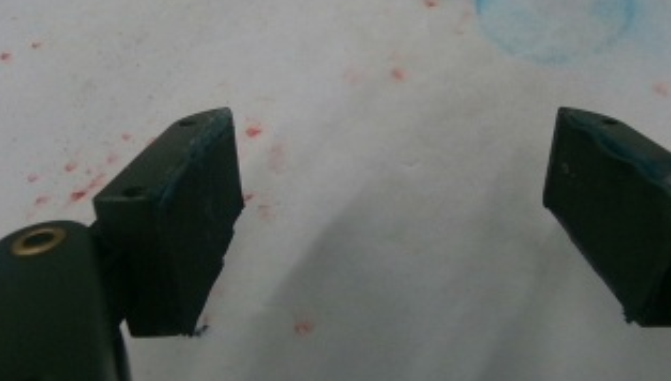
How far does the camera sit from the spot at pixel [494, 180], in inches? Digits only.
4.5

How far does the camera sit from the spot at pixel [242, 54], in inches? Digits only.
5.9

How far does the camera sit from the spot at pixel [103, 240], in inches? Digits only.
3.0

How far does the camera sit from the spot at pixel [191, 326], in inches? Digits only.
3.3

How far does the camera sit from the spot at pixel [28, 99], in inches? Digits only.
6.5

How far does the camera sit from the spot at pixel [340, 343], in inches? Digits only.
4.2

